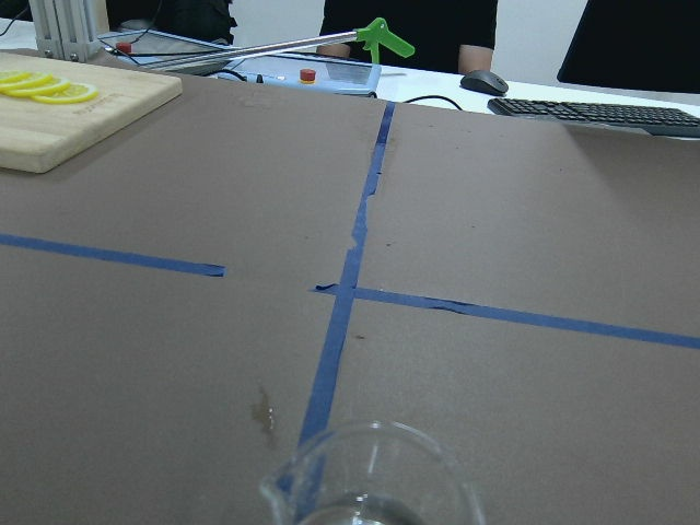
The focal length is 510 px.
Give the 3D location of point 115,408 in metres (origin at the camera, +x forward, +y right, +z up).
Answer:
(0.208, -0.097, -0.061)

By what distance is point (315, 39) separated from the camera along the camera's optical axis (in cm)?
104.0

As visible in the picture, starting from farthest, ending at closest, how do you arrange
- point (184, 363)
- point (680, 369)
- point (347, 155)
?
point (347, 155) → point (680, 369) → point (184, 363)

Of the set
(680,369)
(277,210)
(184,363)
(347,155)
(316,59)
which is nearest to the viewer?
(184,363)

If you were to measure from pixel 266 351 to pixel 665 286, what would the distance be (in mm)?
262

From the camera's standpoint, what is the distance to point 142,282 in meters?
0.279

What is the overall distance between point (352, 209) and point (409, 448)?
8.14 inches

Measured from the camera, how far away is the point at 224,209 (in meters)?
0.357

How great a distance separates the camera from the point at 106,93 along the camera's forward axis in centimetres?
48.9

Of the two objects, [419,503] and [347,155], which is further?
[347,155]

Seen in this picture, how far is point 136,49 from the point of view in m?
1.014

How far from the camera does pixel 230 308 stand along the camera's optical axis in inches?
10.55

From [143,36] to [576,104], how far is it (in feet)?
3.102

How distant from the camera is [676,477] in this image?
0.206 m

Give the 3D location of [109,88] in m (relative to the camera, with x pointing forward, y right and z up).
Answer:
(0.503, -0.240, 0.172)

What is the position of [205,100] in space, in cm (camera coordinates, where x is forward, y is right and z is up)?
(55.7, -16.1, 17.7)

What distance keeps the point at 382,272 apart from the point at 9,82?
40.1 centimetres

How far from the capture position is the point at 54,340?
23.7 centimetres

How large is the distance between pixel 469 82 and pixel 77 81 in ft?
2.782

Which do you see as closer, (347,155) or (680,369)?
(680,369)

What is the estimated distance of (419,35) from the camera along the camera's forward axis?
135.0 cm

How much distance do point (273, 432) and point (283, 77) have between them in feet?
2.812

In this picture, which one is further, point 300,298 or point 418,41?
point 418,41
